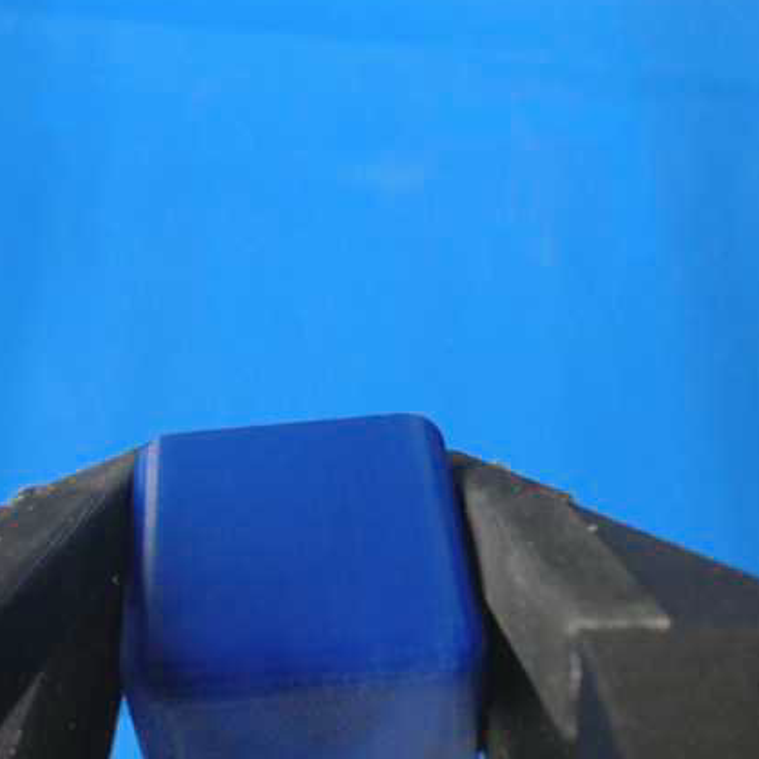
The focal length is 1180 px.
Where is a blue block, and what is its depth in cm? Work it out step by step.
Position in the image: (301, 614)
Opposite edges: (124, 619), (480, 619)
Span in pixels = 480 - 124 = 356 px
Actual span: about 4.0 cm
Distance = focal length * actual span / span in pixels = 1180 * 4.0 / 356 = 13.3 cm
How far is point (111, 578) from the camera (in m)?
0.13
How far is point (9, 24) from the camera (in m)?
0.46
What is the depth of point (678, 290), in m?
0.45
